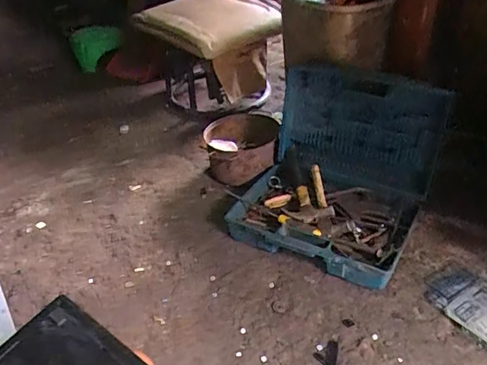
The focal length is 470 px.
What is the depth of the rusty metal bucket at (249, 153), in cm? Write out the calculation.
Opposite edges: (202, 135), (278, 135)
Physical size ≈ 23.3 cm
Size in the image = 278 - 202 = 76 px
Depth = focal length × physical size / size in the image = 470 × 23.3 / 76 = 144.1 cm
